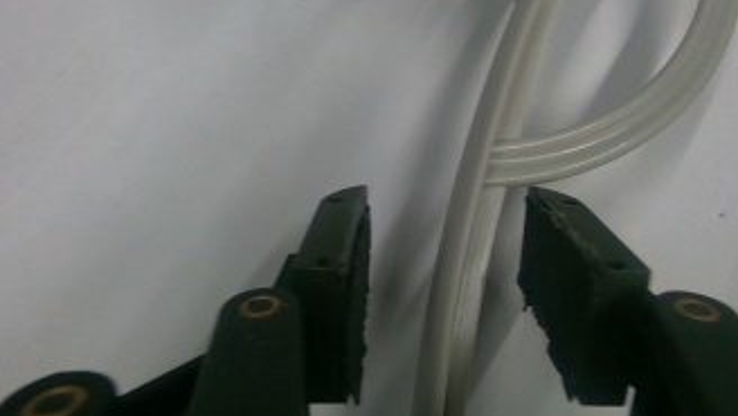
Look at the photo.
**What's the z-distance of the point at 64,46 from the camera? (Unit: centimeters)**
14.4 centimeters

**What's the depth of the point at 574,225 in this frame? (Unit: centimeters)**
8.0 centimeters

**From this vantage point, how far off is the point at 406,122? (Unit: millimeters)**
129 millimeters

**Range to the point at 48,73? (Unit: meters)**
0.142 meters

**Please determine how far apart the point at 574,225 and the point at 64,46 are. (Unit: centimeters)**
14.6 centimeters

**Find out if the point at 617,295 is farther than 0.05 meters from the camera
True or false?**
True

